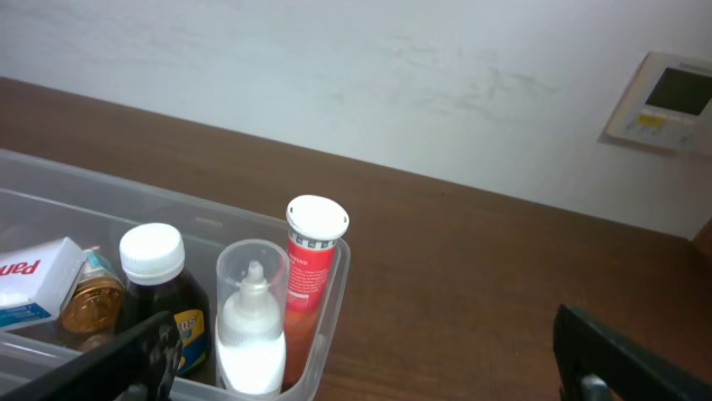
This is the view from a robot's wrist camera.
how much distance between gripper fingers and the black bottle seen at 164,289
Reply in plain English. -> Distance from the claw tips to the black bottle seen at 164,289 is estimated at 14.7 centimeters.
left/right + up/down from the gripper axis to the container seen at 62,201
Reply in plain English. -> The alignment correction needed for the container seen at 62,201 in gripper coordinates is 22.2 centimeters to the left and 4.3 centimeters down.
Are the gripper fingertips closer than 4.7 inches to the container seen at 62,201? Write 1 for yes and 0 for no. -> 0
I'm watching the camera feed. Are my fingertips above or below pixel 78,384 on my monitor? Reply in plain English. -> The fingertips appear above pixel 78,384 in the image.
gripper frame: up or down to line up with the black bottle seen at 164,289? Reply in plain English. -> For pointing at the black bottle seen at 164,289, the required vertical shift in the end effector's frame is down.
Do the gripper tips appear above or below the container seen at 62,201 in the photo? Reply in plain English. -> In the photo, the gripper tips are below the container seen at 62,201.
